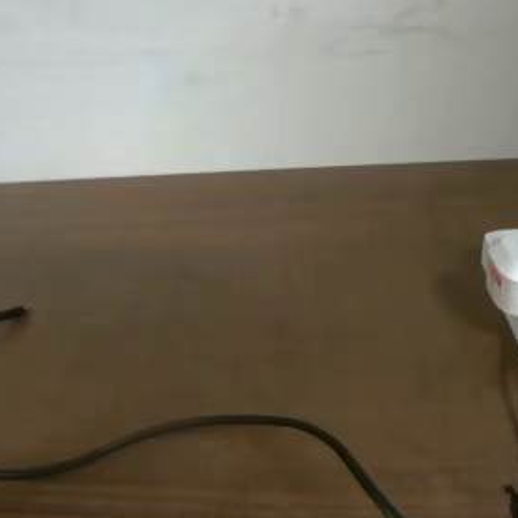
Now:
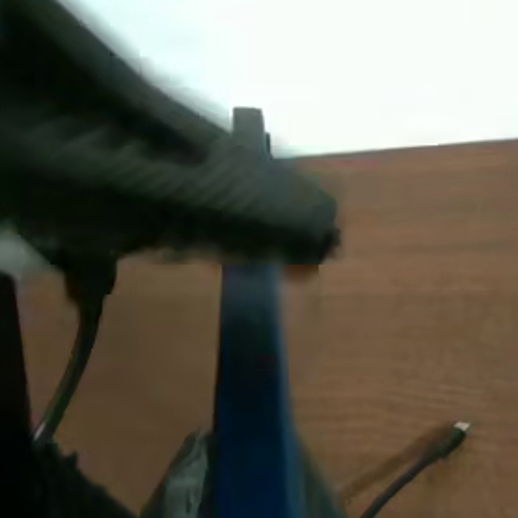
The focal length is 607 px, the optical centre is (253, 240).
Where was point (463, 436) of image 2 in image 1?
[23, 312]
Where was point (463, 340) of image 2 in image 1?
[56, 269]
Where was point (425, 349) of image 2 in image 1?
[28, 274]
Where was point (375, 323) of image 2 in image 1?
[1, 263]
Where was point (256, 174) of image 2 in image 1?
moved
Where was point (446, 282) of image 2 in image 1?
[62, 242]
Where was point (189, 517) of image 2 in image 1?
on the gripper
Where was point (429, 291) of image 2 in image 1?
[48, 247]
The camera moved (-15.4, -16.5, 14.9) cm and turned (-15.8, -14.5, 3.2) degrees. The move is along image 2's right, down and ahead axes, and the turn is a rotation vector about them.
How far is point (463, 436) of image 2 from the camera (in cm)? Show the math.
Same point in image 1: (23, 312)
Lens distortion: small
Corrected for the turn = (23, 312) rotated by (15.8, 14.5, -3.2) degrees = (186, 151)
Disparity in y = 151 - 436 = -285 px
Pixels from centre = 151 - 240 = -89 px
Depth = (focal length * move down - pixels from centre * move ahead) / disparity = (607 * (-16.5) - (-89) * 14.9) / (-285) = (-10015.5 - (-1326.1)) / (-285) = -8689.4 / (-285) = 30.5 cm
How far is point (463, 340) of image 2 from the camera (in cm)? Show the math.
Same point in image 1: (56, 269)
Lens distortion: small
Corrected for the turn = (56, 269) rotated by (15.8, 14.5, -3.2) degrees = (212, 108)
Disparity in x = 212 - 463 = -251 px
Pixels from centre = 212 - 253 = -41 px
Depth = (focal length * move right - pixels from centre * move ahead) / disparity = (607 * (-15.4) - (-41) * 14.9) / (-251) = (-9347.8 - (-610.9)) / (-251) = -8736.9 / (-251) = 34.8 cm
